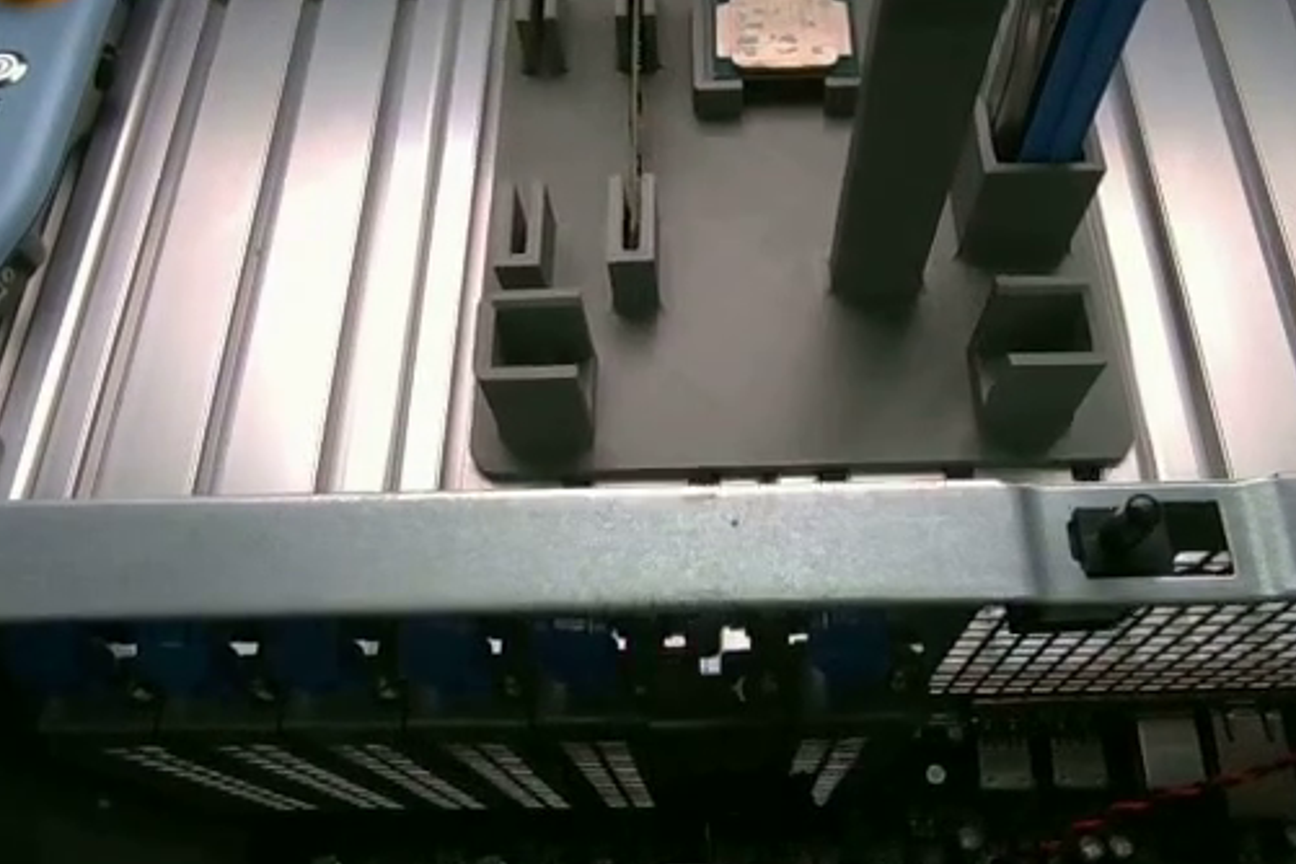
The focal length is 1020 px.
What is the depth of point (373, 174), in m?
0.382
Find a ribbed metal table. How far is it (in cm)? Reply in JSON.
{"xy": [311, 236], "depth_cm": 36.8}
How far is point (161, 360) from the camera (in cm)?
34.6
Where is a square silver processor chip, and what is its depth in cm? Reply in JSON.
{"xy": [779, 32], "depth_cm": 37.8}
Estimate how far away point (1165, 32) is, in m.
0.404
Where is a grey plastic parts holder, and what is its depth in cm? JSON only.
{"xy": [751, 340], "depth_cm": 34.0}
